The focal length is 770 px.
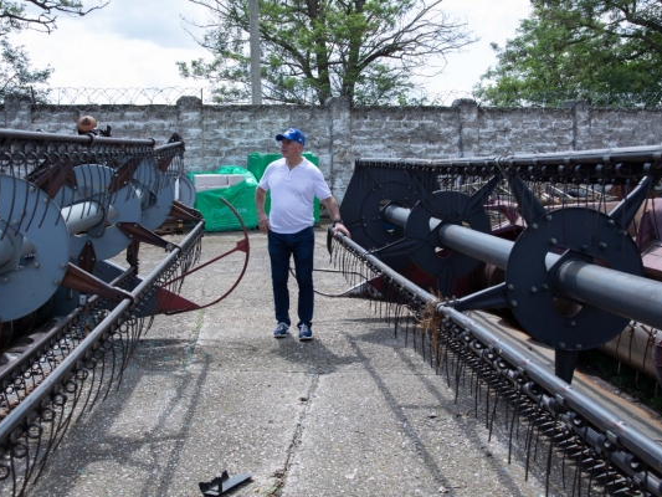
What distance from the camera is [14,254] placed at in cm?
338

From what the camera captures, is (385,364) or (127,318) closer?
(127,318)

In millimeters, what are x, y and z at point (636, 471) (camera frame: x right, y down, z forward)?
(899, 656, 2258)

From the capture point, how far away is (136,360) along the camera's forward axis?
5.54m

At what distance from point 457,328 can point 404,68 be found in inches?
849

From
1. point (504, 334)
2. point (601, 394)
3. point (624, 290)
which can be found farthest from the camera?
point (504, 334)

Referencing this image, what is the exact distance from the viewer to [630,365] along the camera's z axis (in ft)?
16.0

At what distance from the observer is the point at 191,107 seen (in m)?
15.3

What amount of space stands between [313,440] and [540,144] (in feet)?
46.4

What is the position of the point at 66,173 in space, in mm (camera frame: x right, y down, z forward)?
(-1306, -371, 3814)

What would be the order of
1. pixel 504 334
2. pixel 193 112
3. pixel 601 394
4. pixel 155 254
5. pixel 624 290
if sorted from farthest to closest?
pixel 193 112, pixel 155 254, pixel 504 334, pixel 601 394, pixel 624 290

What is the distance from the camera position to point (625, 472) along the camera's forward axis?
2344 millimetres

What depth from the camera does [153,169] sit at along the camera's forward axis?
256 inches

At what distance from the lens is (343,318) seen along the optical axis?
22.5 ft

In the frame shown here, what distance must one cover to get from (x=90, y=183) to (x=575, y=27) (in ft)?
88.2

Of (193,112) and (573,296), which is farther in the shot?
(193,112)

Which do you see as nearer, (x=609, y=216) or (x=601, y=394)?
(x=609, y=216)

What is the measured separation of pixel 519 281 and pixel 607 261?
41 centimetres

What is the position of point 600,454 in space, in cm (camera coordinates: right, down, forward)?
(87, 66, 248)

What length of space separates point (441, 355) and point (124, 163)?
263 cm

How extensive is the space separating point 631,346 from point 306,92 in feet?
68.5

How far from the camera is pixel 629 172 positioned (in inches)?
111

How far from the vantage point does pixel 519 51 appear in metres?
32.9
